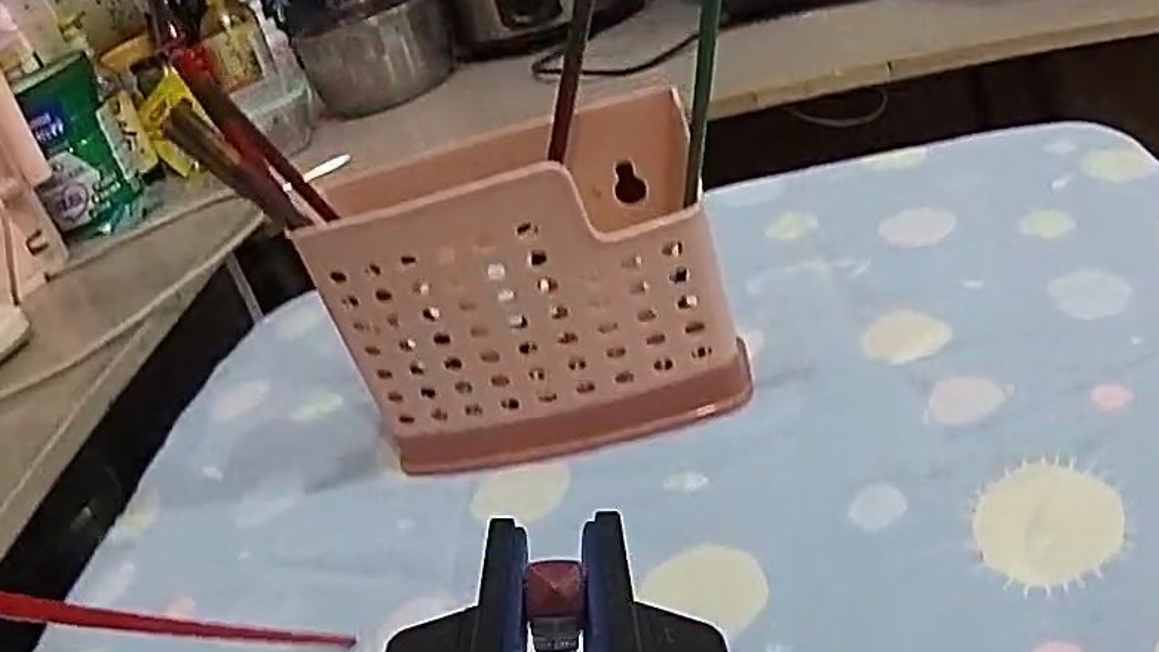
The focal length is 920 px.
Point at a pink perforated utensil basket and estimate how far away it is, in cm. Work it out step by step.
Position in the image: (523, 306)
Opposite edges: (349, 348), (712, 242)
Apparent span = sqrt((712 - 349)^2 + (348 - 242)^2) = 378 px
Actual span: about 18.0 cm
Distance from the camera = focal length * actual span / apparent span = 920 * 18.0 / 378 = 43.8 cm
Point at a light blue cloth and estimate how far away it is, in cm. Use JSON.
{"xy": [1051, 493], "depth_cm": 32.0}
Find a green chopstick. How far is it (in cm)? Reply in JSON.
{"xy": [704, 58], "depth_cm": 35.4}
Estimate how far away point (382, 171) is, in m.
0.451
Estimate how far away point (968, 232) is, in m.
0.498
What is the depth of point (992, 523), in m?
0.320
